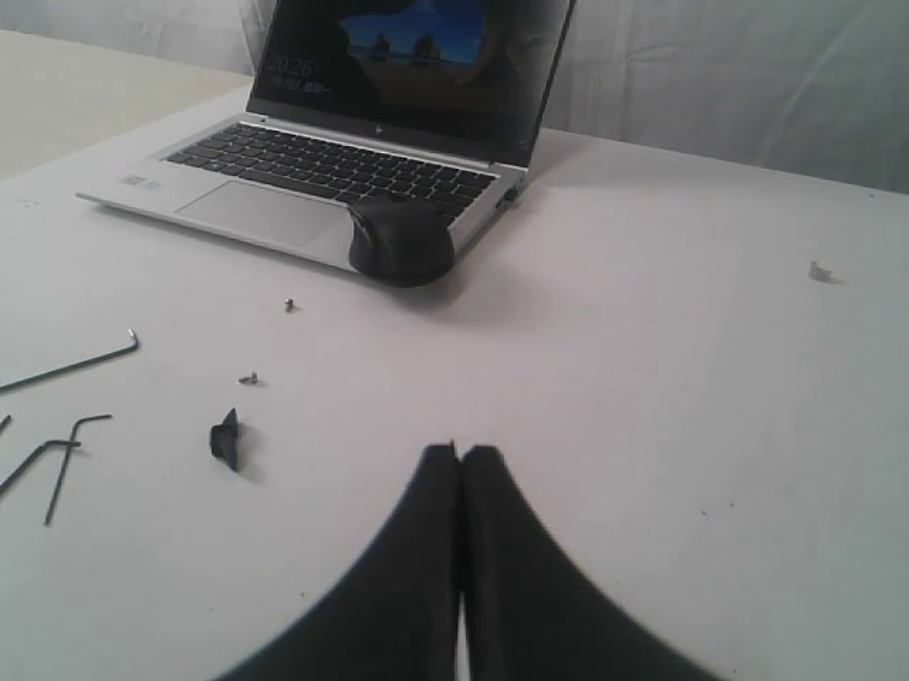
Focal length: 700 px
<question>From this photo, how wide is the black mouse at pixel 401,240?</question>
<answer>6.7 centimeters</answer>
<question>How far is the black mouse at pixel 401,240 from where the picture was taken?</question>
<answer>44.0 centimeters</answer>
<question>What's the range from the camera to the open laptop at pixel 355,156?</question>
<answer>61.8 centimeters</answer>
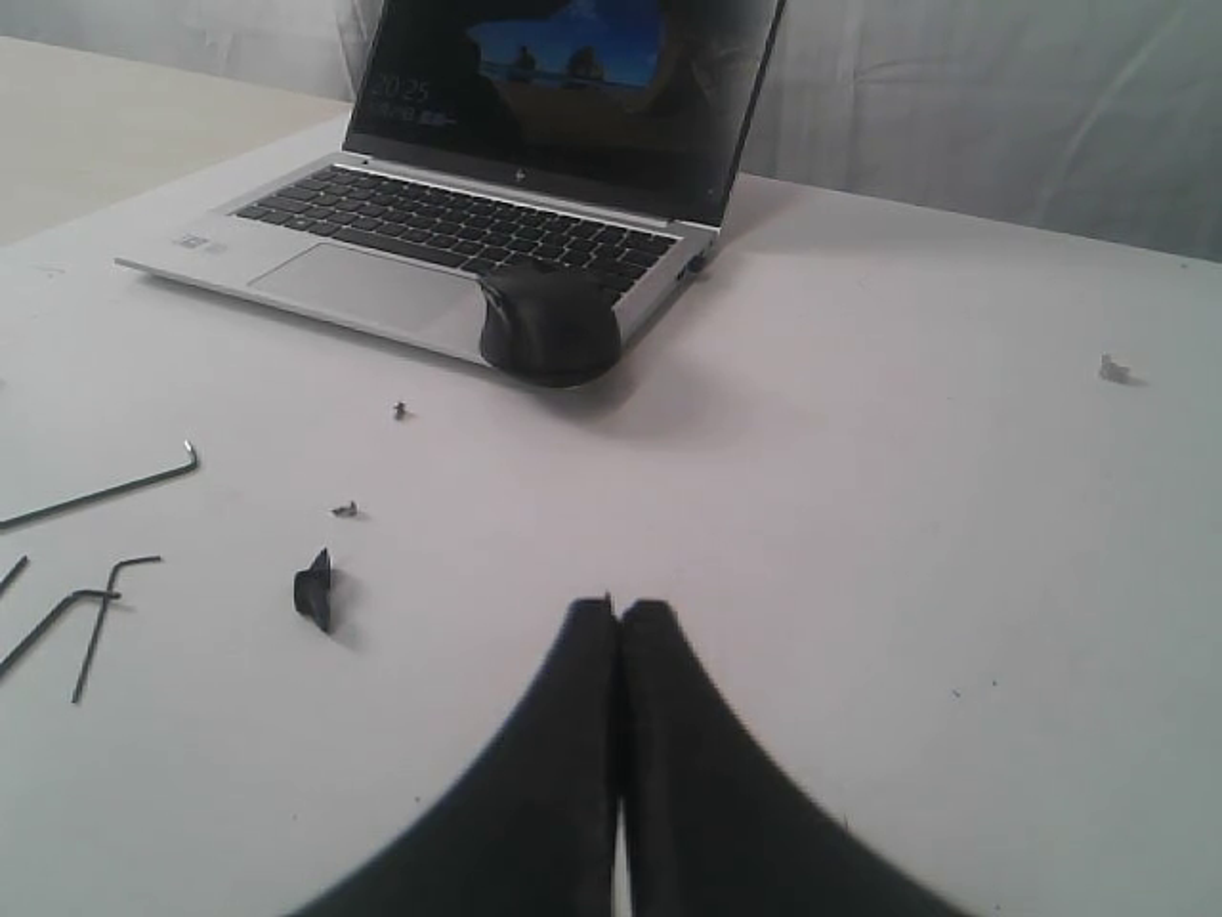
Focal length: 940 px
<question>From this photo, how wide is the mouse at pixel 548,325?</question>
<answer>6.5 centimeters</answer>
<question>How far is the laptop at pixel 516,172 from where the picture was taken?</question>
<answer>64.7 centimeters</answer>
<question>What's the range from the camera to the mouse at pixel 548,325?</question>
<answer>44.1 centimeters</answer>
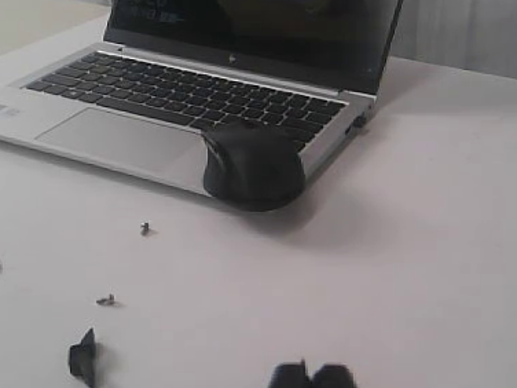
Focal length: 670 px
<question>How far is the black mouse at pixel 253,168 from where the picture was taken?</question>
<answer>44.0 centimeters</answer>
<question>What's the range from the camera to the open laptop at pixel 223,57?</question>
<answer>64.8 centimeters</answer>
